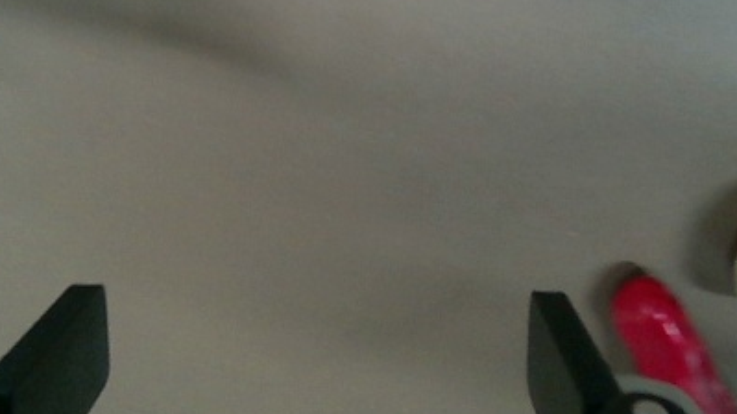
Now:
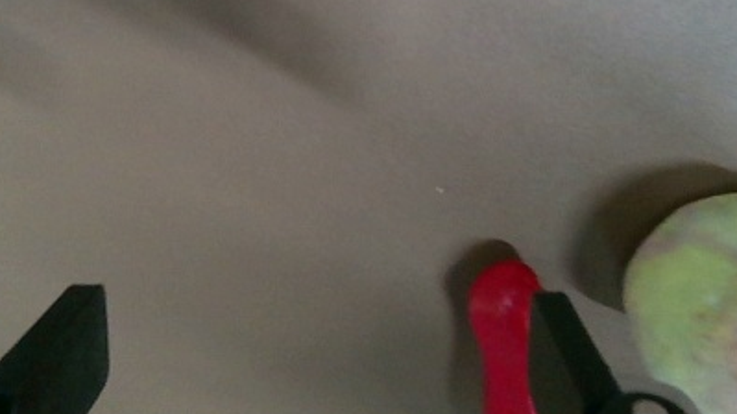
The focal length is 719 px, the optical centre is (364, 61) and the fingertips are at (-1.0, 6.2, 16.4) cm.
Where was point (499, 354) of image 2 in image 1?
[648, 353]
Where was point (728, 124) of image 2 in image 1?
out of view
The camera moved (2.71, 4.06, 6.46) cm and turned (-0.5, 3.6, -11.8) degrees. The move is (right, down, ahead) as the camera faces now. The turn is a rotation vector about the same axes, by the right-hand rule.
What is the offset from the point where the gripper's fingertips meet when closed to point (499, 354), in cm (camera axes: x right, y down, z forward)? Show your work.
Match in image 1: (648, 353)
Lens distortion: small
Corrected for the turn = (648, 353) rotated by (0.5, -3.6, 11.8) degrees = (533, 386)
Shift in x = 533 - 499 = 34 px
Pixels from centre = 533 - 364 = 169 px
Depth = (focal length × move right - pixels from centre × move ahead) / shift = (719 × 2.71 - 169 × 6.46) / 34 = (1948.49 - 1091.74) / 34 = 856.75 / 34 = 25.2 cm
Right of the camera = (x - centre x) × depth / focal length = (499 - 364) × 25.2 / 719 = 4.7 cm
Down from the camera = (y - centre y) × depth / focal length = (354 - 61) × 25.2 / 719 = 10.3 cm
From the fingertips = (right, down, depth) - fingertips = (4.7, 10.3, 25.2) - (-1.0, 6.2, 16.4) = (5.7, 4.1, 8.8) cm
Is that point where the fingertips would close? no
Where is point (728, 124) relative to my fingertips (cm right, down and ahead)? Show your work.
Match in image 1: out of view, so can't triangulate
Estimated depth ≈ 23.2 cm
Right of the camera ≈ 11.9 cm
Down from the camera ≈ 2.1 cm
From the fingertips = (right, down, depth) - fingertips = (11.9, 2.1, 23.2) - (-1.0, 6.2, 16.4) = (12.9, -4.1, 6.8) cm
Is that point where the fingertips would close? no
